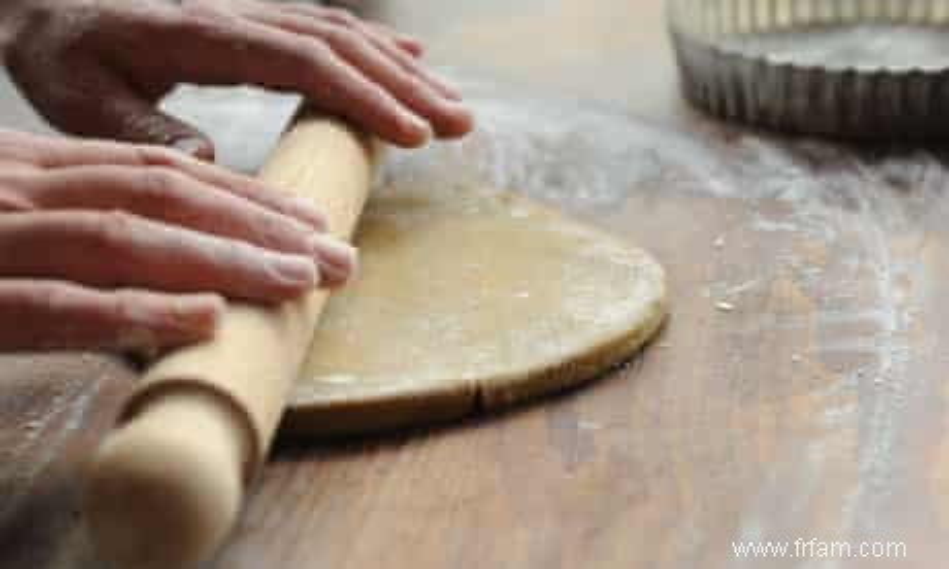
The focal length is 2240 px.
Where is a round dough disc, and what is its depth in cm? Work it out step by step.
Location: (469, 310)
Edges: (308, 359), (650, 260)
Size in the image = √((650 − 308)² + (359 − 260)²) = 356 px
Physical size ≈ 15.5 cm
Distance = focal length × physical size / size in the image = 2240 × 15.5 / 356 = 97.5 cm
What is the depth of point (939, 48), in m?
1.23
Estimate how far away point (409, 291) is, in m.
0.99
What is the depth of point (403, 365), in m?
0.93
